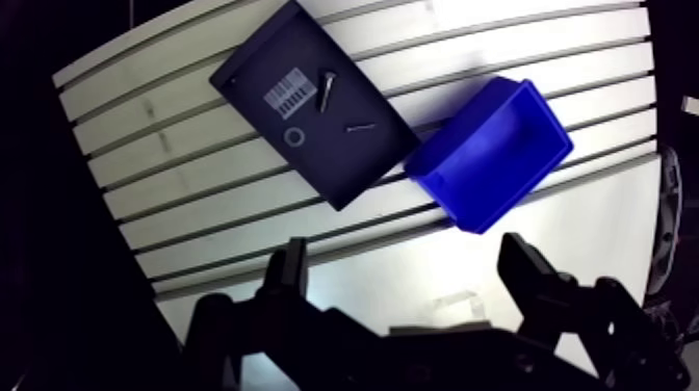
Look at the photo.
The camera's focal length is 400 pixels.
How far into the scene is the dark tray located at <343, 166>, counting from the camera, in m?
0.462 m

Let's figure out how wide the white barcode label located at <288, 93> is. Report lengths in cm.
5.2 cm

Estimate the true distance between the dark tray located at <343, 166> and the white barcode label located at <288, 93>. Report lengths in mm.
106 mm

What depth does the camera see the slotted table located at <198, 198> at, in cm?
48.7 cm

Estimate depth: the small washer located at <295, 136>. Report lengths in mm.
447 mm

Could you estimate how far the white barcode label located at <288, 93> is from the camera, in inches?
16.8 in

